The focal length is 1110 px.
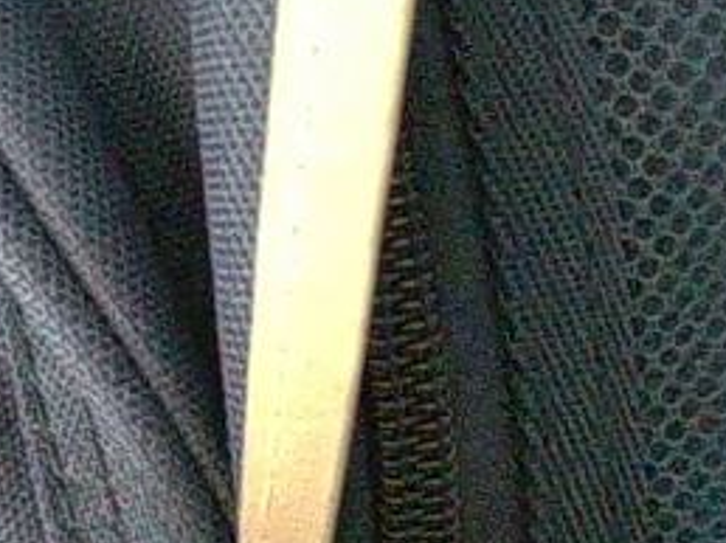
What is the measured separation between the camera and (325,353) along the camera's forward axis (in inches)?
2.67

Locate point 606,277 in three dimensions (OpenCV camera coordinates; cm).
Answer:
(2.1, 0.1, 9.9)

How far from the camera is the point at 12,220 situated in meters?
0.093

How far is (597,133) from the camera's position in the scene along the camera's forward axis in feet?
0.316

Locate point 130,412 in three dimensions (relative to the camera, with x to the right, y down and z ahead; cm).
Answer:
(-2.0, 1.2, 9.2)

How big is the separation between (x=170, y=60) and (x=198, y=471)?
3.7cm

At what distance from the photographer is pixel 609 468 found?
0.102 meters

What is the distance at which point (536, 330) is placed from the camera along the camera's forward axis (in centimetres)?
9.9

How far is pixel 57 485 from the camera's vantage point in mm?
103

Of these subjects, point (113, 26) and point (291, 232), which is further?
point (113, 26)

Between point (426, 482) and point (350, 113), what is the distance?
0.043 metres

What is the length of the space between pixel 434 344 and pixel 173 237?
0.082 ft

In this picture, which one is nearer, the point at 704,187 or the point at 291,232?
the point at 291,232

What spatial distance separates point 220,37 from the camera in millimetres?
83

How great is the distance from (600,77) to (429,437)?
1.34 inches

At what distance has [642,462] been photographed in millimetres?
102
